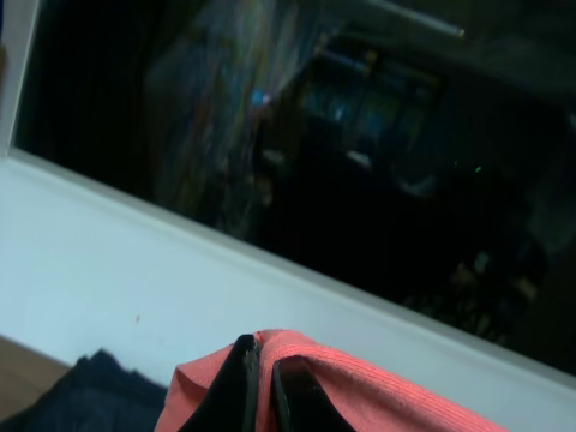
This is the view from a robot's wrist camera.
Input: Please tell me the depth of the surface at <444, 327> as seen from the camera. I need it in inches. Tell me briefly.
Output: 29.2 in or so.
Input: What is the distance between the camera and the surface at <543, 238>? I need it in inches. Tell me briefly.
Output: Depth: 27.6 in.
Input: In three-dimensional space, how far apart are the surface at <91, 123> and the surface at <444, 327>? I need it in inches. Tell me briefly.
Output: Estimated: 29.8 in.
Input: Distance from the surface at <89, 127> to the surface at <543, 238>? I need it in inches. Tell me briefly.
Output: 33.0 in
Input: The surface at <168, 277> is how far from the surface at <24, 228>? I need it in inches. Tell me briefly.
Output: That's roughly 11.6 in.
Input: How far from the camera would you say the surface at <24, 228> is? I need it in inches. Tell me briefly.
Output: 28.1 in from the camera.
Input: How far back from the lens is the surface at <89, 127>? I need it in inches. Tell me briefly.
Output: About 27.6 in from the camera.
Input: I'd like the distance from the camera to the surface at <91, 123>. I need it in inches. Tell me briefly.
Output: Estimated at 27.5 in.
